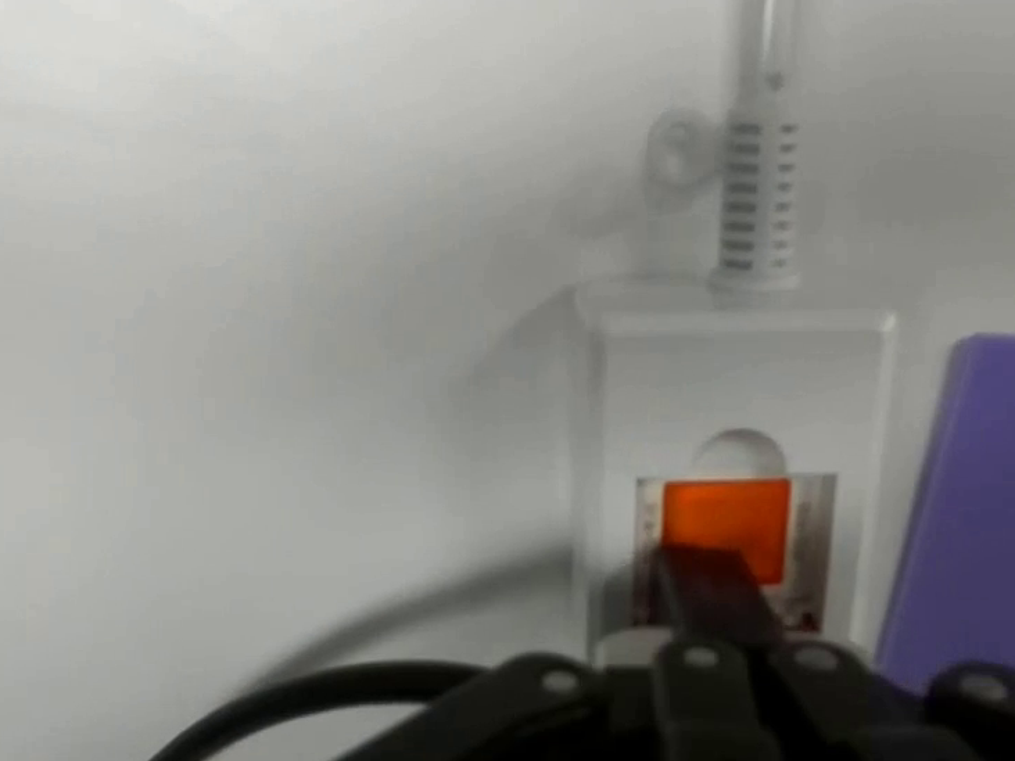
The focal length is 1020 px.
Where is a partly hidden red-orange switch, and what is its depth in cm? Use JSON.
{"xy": [720, 513], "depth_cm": 16.9}
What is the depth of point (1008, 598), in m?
0.222
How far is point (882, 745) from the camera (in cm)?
10.2
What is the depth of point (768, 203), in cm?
17.9
